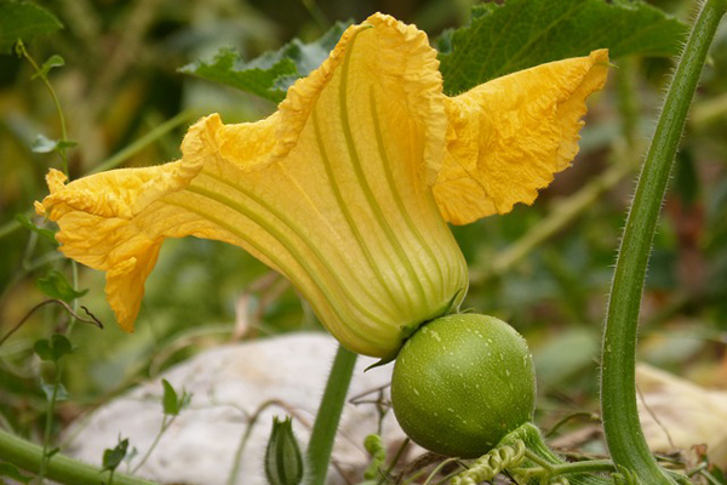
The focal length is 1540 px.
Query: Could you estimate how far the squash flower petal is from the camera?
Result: 461 millimeters
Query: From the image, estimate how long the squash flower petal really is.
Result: 156 millimeters
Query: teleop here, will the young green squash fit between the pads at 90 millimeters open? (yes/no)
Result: Yes
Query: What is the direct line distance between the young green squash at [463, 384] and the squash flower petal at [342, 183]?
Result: 70 millimeters
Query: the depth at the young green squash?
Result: 443 millimeters
